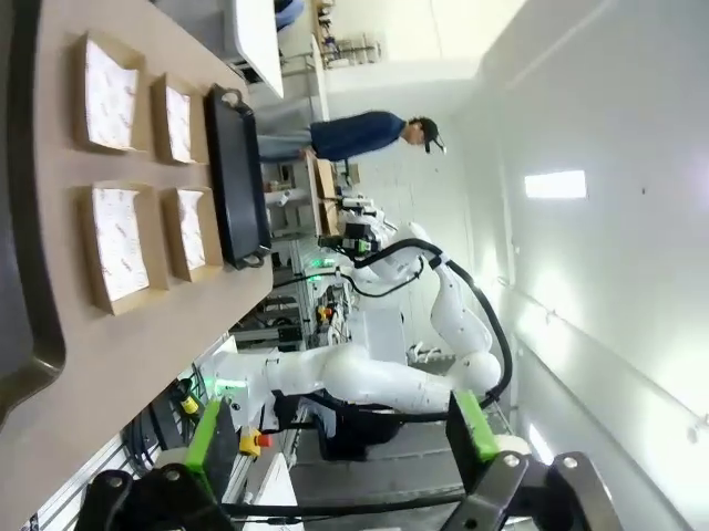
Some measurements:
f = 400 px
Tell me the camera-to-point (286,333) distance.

264 cm.

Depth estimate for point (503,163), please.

391 cm.

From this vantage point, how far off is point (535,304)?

347 cm.

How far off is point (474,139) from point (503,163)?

74 cm.

